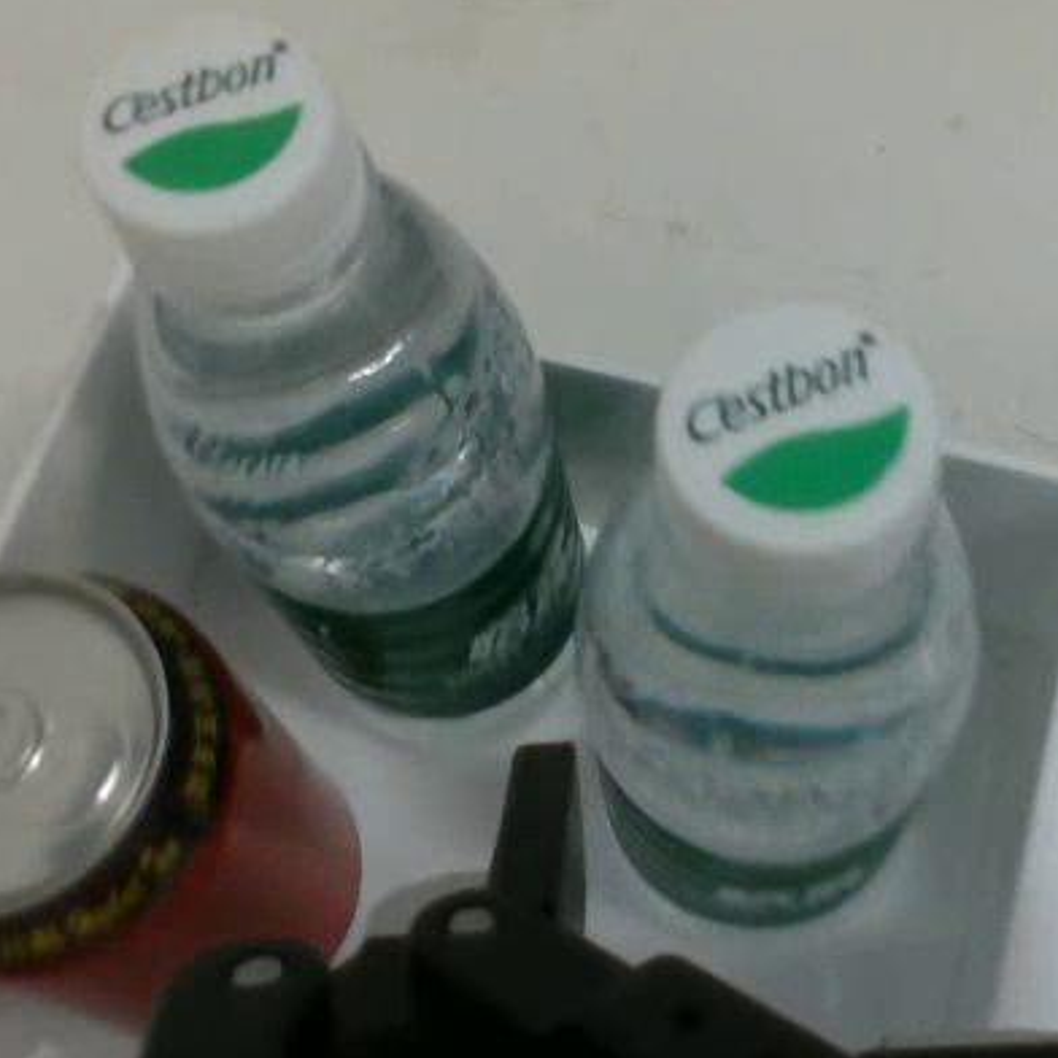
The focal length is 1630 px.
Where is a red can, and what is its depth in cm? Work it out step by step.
Location: (39, 781)
Edge pixels: (33, 983), (151, 596)
Size in pixels = sqrt((151 - 33)^2 + (983 - 596)^2) = 405 px
Real size ≈ 5.9 cm
Distance from the camera = focal length * real size / size in pixels = 1630 * 5.9 / 405 = 23.7 cm
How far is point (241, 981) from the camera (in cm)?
12.7
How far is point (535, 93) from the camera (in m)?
0.41
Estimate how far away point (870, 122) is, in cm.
40.7
